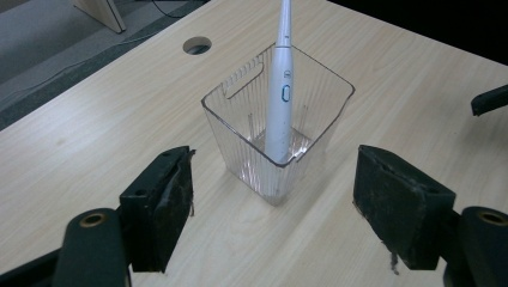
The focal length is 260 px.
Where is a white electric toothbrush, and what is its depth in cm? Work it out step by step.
Position in the image: (277, 139)
Endpoints: (270, 81), (291, 82)
Size in pixels = √((291 - 270)² + (82 - 81)²) = 21 px
Actual size ≈ 2.1 cm
Depth = focal length · actual size / size in pixels = 260 · 2.1 / 21 = 26.0 cm
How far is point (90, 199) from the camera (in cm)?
29.7
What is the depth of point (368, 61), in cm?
41.0
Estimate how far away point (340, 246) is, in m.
0.262
